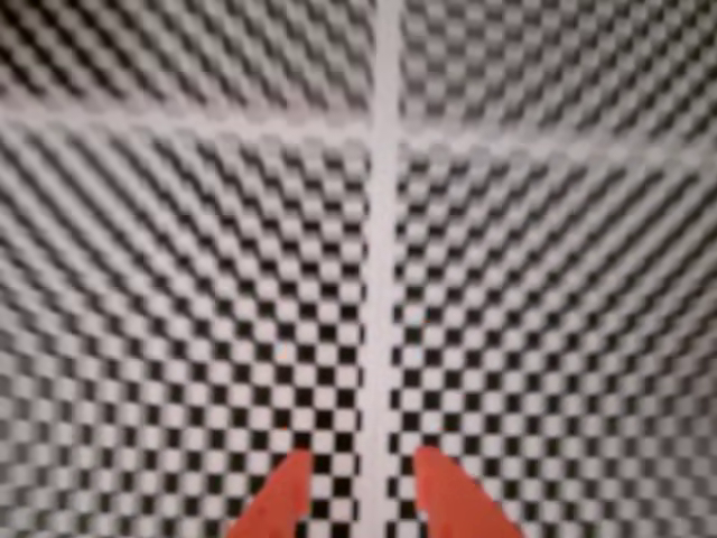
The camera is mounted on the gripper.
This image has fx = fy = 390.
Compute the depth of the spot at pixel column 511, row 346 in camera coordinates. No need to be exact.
Around 13 centimeters
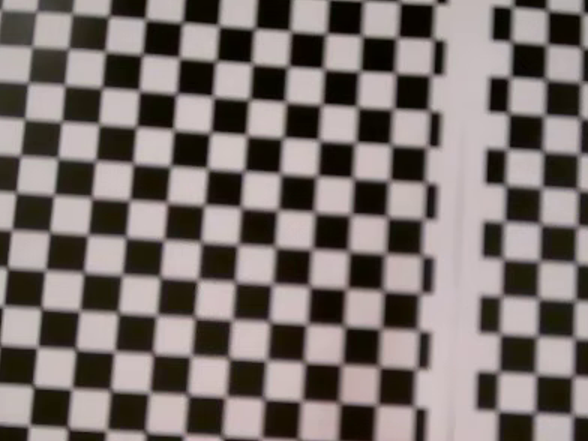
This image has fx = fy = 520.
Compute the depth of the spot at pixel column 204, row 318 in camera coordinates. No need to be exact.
Around 9 centimeters
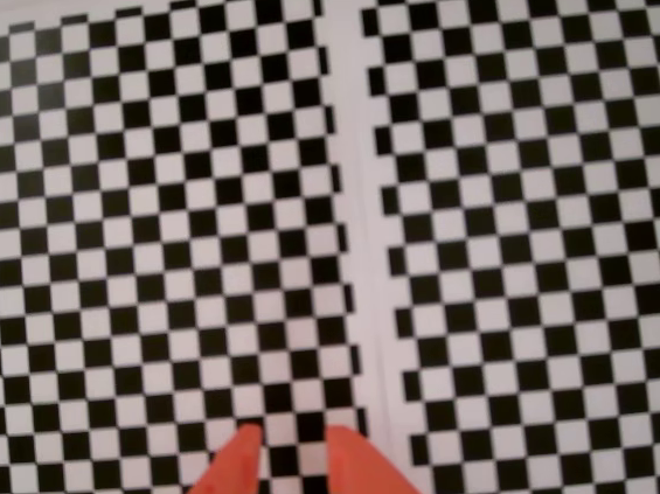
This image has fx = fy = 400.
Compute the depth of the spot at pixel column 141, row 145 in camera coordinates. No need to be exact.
Around 9 centimeters
